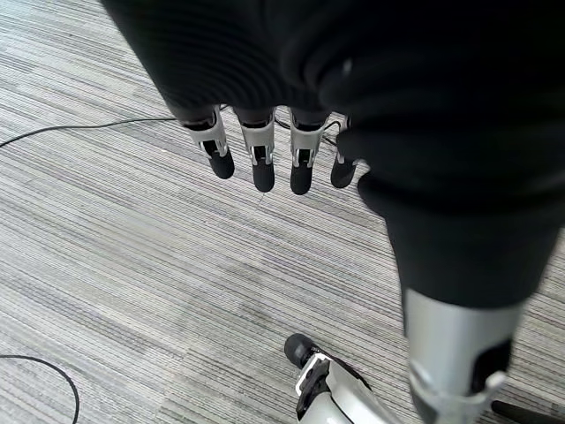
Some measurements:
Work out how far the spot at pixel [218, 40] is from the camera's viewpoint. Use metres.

It's 0.06 metres away.

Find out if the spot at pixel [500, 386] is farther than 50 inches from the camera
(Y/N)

N

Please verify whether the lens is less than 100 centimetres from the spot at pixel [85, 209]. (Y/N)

Y

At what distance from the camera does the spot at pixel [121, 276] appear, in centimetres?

58 centimetres, roughly.

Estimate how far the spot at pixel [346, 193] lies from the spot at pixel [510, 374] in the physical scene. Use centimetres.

approx 48 centimetres

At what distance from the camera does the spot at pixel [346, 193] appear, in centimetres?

Somewhere near 64 centimetres.

